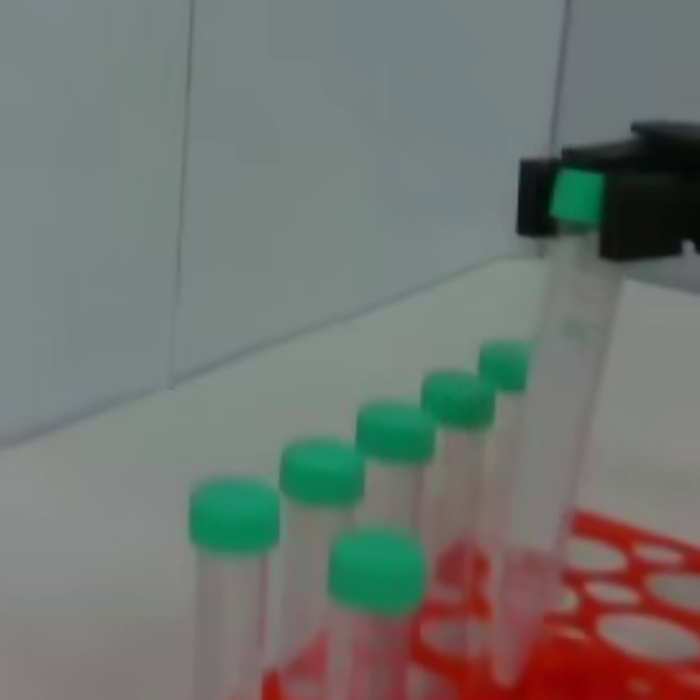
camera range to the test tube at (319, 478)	37.4 cm.
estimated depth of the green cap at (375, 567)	32.6 cm.
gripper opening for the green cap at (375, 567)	2.0 cm.
